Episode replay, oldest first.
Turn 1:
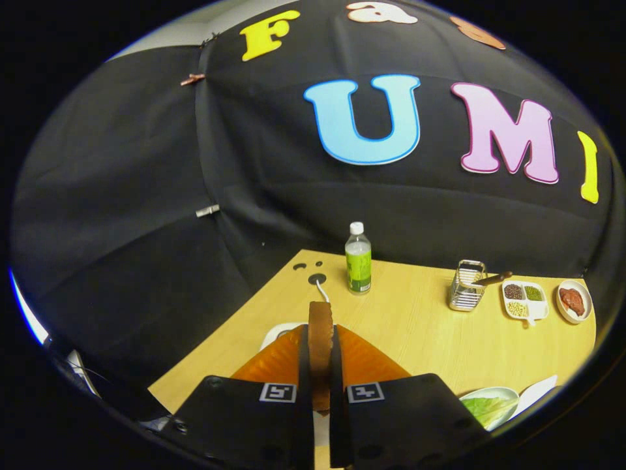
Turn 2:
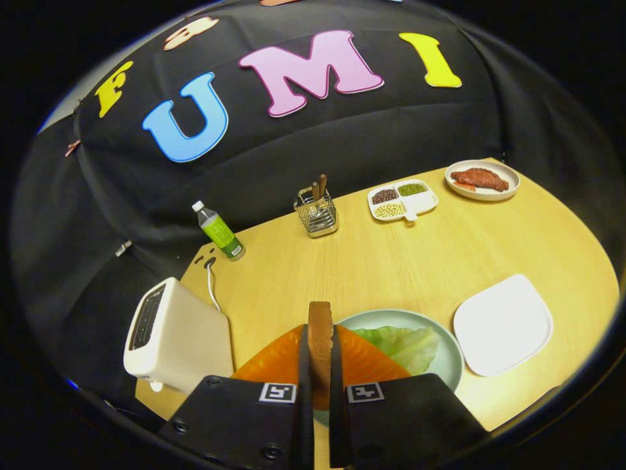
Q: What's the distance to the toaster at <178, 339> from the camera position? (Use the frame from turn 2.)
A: 20.6cm.
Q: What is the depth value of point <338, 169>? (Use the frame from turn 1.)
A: 60.5cm.
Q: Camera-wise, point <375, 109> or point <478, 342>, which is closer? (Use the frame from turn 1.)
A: Point <478, 342>.
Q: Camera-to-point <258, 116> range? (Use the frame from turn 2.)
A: 51.3cm.
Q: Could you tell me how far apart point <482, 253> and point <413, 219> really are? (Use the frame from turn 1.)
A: 26.2cm.
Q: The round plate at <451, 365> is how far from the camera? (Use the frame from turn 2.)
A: 15.2cm.
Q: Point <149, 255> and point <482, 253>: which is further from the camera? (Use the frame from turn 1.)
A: Point <149, 255>.
